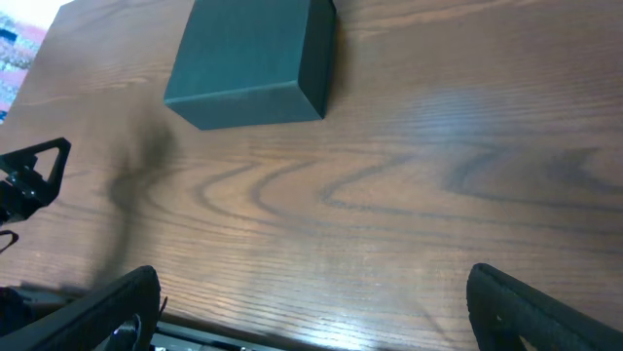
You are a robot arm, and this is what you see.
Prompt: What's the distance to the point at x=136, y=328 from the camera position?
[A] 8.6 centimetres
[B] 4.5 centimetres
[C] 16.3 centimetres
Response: A

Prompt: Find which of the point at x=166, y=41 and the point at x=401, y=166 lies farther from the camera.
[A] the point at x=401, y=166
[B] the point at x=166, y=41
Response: B

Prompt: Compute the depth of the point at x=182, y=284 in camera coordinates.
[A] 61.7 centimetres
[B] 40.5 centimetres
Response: B

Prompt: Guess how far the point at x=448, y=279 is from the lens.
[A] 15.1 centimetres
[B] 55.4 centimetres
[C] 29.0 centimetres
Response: C

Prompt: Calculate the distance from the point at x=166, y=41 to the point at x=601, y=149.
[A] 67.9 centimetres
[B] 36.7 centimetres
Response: A

